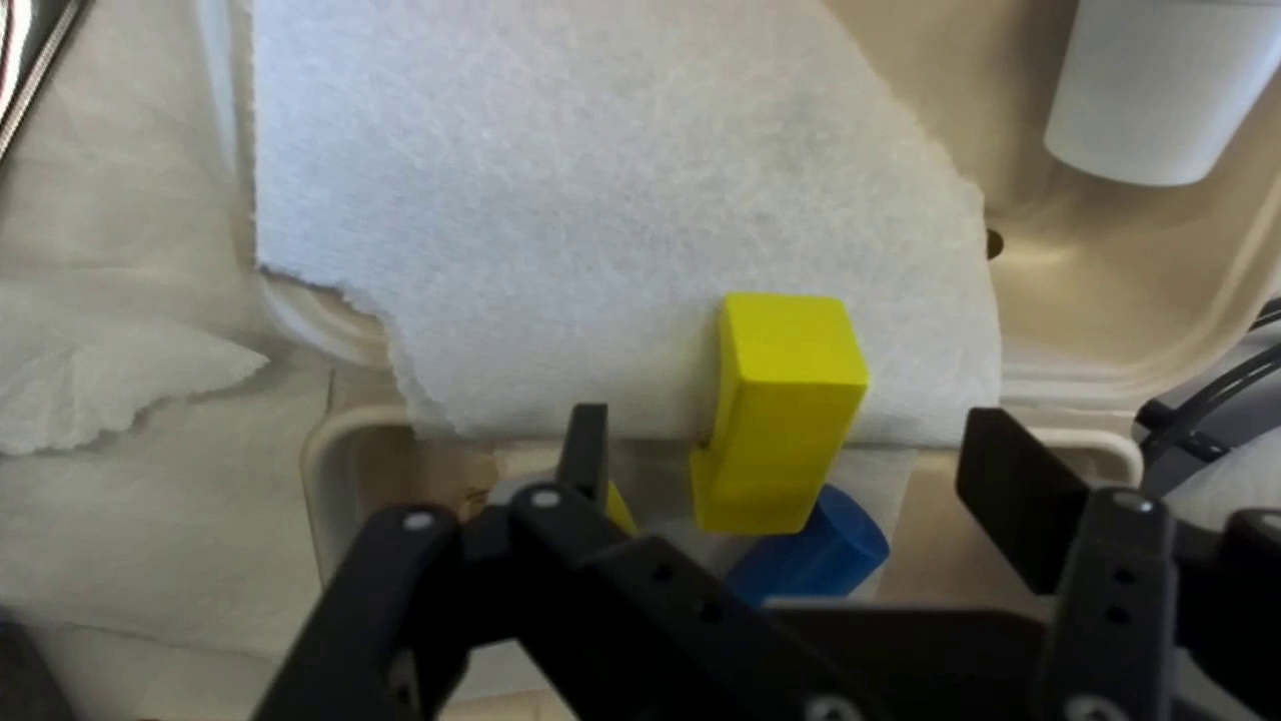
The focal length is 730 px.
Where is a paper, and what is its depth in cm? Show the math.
Location: (600, 200)
Endpoints: (255, 224), (983, 224)
Apparent size = 983 − 255 = 728 px
Physical size ≈ 17.6 cm
Distance = focal length × physical size / apparent size = 730 × 17.6 / 728 = 17.6 cm
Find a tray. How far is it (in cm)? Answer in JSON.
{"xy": [1111, 320], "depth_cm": 19.9}
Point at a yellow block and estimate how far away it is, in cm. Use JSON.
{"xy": [785, 421], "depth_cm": 16.5}
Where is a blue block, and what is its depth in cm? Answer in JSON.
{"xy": [810, 562], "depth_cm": 21.5}
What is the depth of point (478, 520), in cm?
12.1
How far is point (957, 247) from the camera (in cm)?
19.4
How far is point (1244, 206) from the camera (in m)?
0.176
